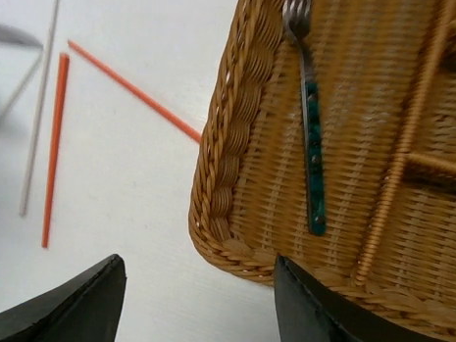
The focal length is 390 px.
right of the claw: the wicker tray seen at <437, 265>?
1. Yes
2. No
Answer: 1. Yes
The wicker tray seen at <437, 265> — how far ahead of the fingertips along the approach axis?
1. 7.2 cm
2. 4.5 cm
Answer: 1. 7.2 cm
